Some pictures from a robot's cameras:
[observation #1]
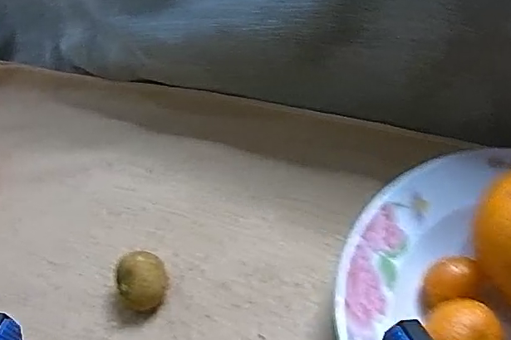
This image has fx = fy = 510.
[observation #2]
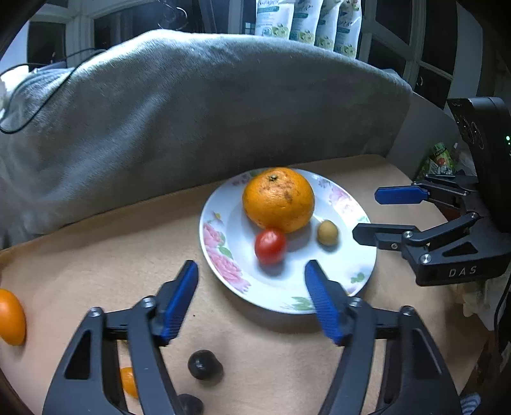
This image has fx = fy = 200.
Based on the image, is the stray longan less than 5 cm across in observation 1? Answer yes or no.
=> yes
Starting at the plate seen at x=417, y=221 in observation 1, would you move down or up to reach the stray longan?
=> down
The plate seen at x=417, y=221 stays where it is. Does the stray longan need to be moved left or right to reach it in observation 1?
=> right
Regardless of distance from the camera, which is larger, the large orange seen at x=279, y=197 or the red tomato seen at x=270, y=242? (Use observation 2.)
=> the large orange
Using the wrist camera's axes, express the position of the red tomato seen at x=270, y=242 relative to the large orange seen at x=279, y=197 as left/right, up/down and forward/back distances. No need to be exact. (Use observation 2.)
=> left by 1 cm, down by 4 cm, back by 1 cm
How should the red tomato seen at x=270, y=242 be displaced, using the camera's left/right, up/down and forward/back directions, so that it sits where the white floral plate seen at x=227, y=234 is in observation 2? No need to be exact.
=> left by 4 cm, up by 0 cm, forward by 2 cm
